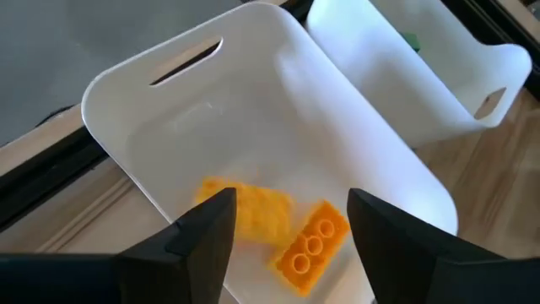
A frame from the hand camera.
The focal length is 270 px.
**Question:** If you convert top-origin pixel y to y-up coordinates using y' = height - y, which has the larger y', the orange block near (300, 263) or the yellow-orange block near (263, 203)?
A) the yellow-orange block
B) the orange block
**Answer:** A

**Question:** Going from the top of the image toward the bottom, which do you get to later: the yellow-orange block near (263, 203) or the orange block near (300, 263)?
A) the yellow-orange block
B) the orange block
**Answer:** B

